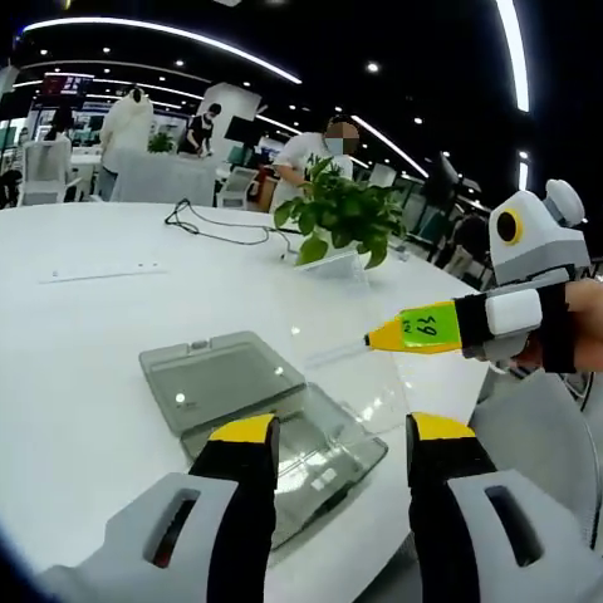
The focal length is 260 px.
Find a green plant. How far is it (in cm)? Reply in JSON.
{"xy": [361, 212], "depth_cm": 61.5}
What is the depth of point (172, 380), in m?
0.222
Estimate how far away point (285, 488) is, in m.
0.194
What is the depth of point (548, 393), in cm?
27.9
